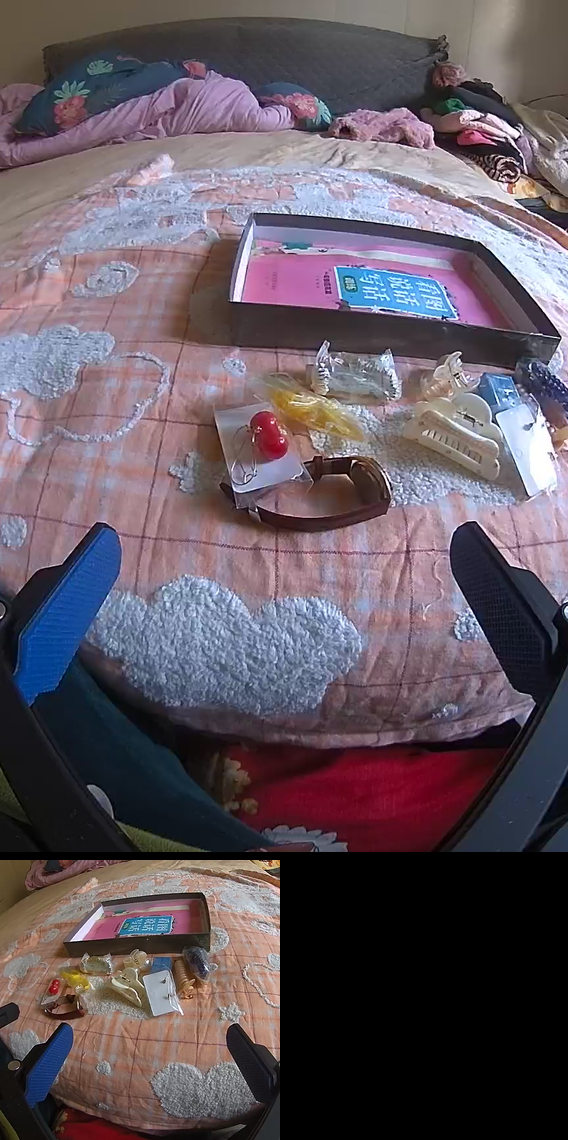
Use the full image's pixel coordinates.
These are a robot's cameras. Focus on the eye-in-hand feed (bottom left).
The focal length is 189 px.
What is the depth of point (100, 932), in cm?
45.4
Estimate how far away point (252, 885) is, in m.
0.58
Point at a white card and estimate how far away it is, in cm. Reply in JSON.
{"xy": [161, 995], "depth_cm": 26.4}
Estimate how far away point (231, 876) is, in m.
0.65
